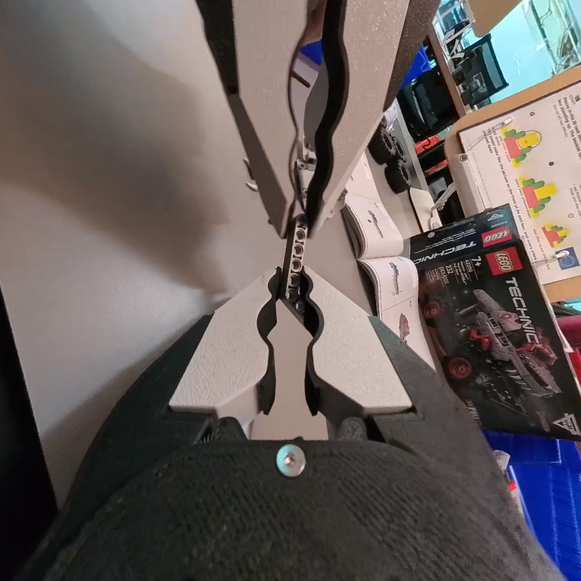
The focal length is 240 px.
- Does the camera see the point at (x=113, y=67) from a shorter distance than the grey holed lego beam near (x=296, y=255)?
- No.
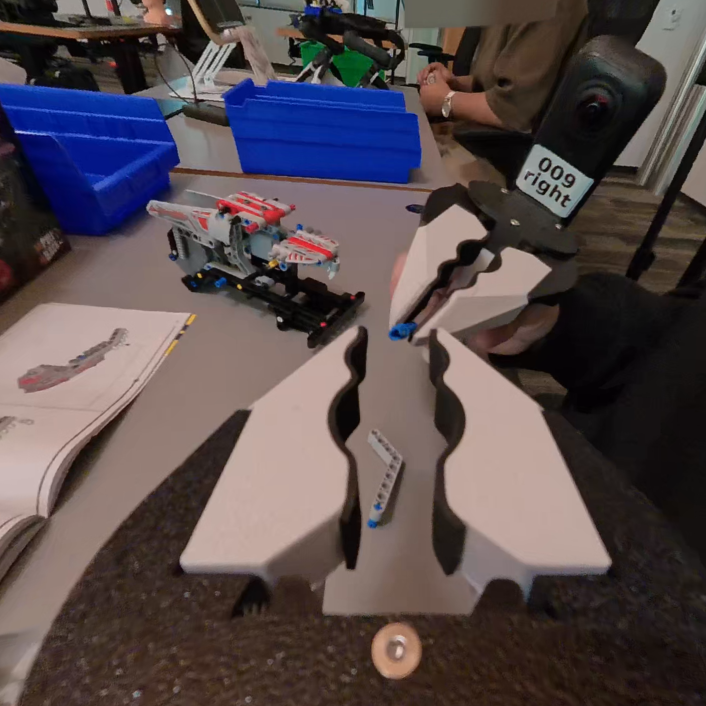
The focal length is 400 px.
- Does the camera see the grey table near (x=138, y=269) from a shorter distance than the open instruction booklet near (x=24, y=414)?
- No.
